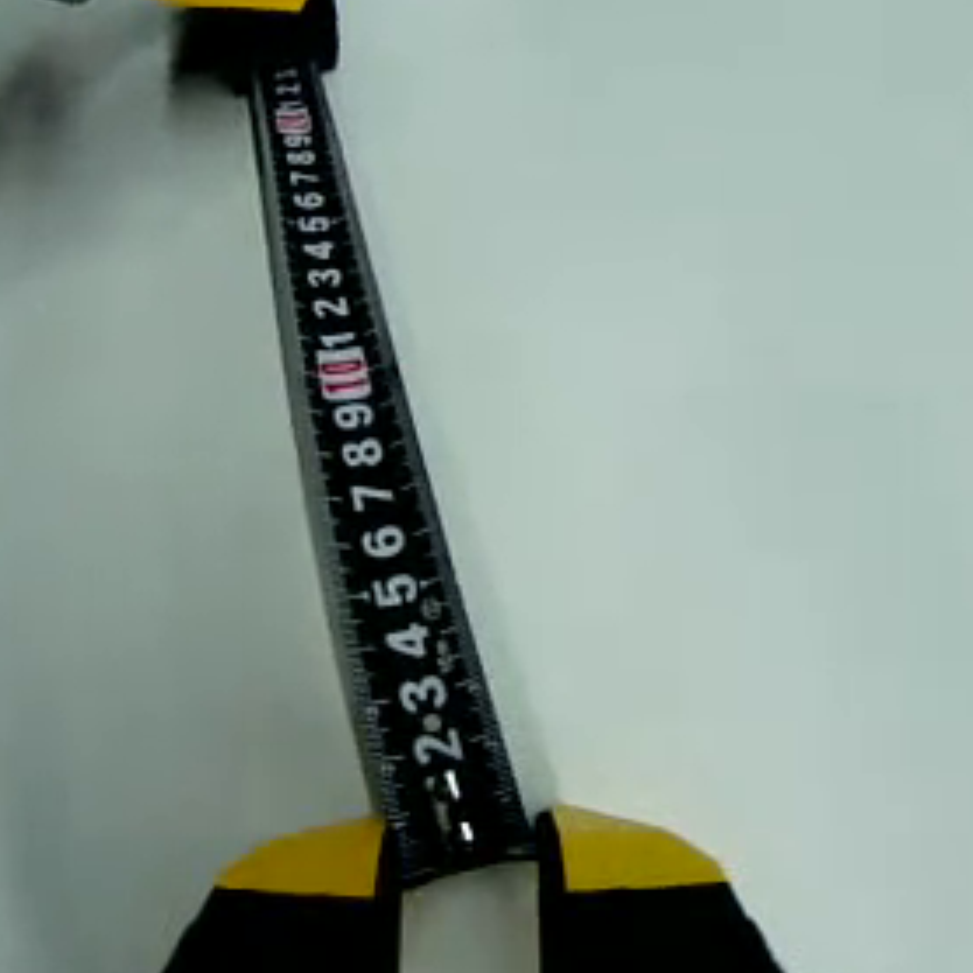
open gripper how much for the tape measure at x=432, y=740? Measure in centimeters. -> The tape measure at x=432, y=740 is roughly 2 centimeters across.
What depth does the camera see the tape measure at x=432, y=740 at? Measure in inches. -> Measured from the camera, the tape measure at x=432, y=740 is 5 inches away.
